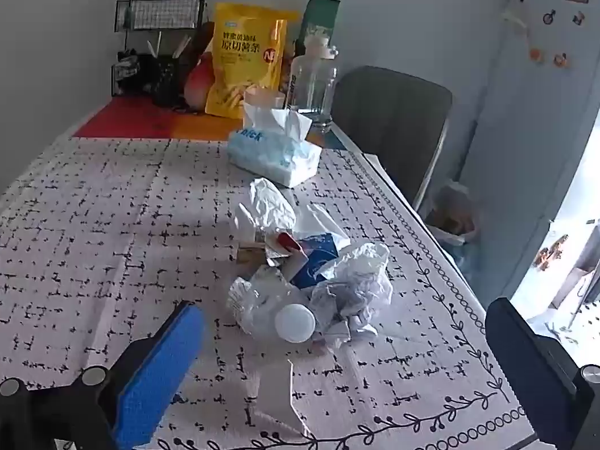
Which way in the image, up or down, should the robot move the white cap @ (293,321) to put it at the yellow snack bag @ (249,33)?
Up
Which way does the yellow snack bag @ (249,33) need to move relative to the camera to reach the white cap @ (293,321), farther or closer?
Closer
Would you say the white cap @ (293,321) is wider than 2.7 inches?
No
